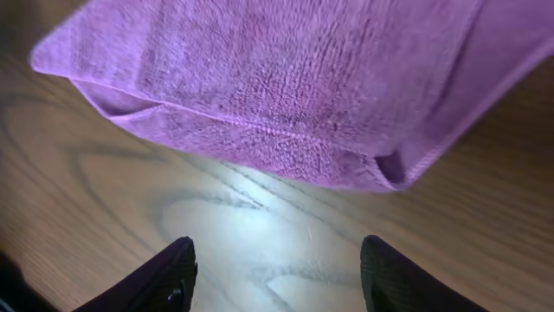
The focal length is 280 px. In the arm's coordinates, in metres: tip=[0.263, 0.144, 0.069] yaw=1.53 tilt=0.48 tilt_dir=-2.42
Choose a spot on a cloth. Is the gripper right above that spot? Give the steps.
Cloth: at (286, 87)
Where the gripper would land: (319, 203)
Gap right in the picture ≈ -0.020 m
Gap up in the picture ≈ 0.067 m
Picture right, in the arm's axes = (cos(yaw), sin(yaw)) = (cos(1.53), sin(1.53)) = (0.041, 0.999)
Picture up, in the arm's axes = (-sin(yaw), cos(yaw)) = (-0.999, 0.041)
Move = gap right × picture right + gap up × picture up = -0.020 × (0.041, 0.999) + 0.067 × (-0.999, 0.041) = (-0.068, -0.017) m
New position = tip + move = (0.263, 0.144) + (-0.068, -0.017) = (0.195, 0.127) m
Length of the move = √((-0.068)² + (-0.017)²) = 0.070 m
Lined up (within 0.02 m)? 0.070 ≥ 0.02, so no
